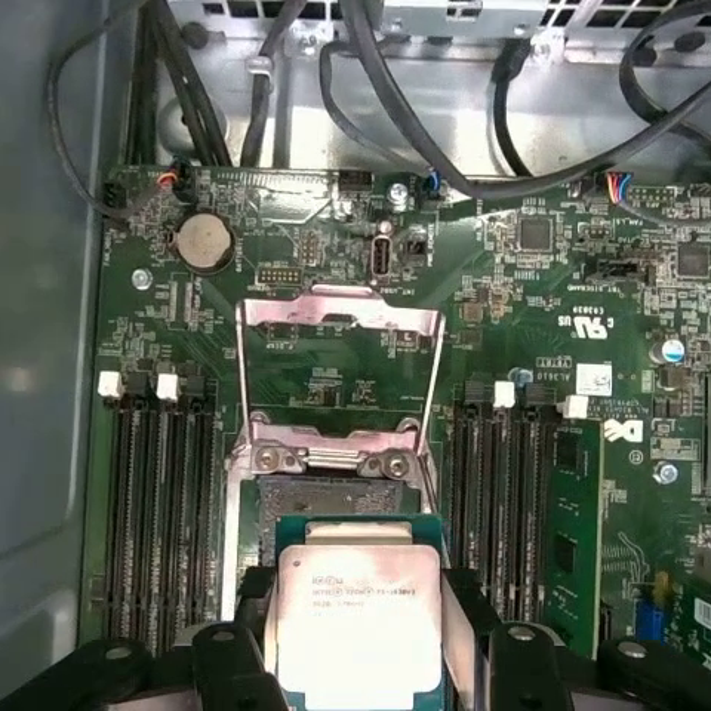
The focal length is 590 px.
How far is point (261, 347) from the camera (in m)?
0.22
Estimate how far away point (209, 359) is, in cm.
21.8
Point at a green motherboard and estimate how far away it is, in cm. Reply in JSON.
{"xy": [571, 492], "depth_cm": 19.3}
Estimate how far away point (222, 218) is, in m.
0.22
